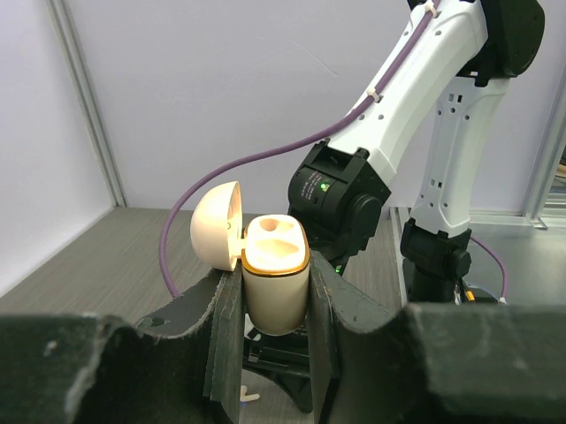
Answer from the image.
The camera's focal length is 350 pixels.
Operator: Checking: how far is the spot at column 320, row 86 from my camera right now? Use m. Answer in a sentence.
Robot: The spot at column 320, row 86 appears at a camera distance of 0.71 meters.
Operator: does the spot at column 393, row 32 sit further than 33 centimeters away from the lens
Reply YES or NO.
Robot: YES
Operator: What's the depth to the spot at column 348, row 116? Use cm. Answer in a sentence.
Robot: The camera is separated from the spot at column 348, row 116 by 32 centimeters.
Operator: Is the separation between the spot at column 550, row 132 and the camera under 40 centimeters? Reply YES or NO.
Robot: NO
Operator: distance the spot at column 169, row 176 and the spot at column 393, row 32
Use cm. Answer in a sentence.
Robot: The real-world distance between the spot at column 169, row 176 and the spot at column 393, row 32 is approximately 61 centimeters.
